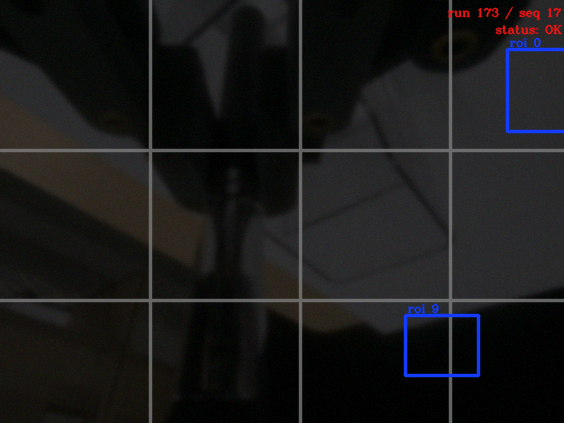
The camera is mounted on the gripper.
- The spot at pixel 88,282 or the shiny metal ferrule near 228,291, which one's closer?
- The shiny metal ferrule near 228,291 is closest.
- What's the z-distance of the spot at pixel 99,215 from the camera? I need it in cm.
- Estimated at 36.2 cm.
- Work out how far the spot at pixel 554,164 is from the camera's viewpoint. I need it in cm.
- Roughly 26.7 cm.
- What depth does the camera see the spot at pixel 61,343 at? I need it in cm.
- Around 143.3 cm.
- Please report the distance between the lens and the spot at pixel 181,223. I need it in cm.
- It's roughly 36.5 cm from the lens.
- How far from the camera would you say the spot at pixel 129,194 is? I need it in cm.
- Approximately 33.6 cm.
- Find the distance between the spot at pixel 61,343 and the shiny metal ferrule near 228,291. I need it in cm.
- They're about 166.3 cm apart.
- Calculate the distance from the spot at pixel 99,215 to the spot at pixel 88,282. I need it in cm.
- Looks like 174.6 cm.
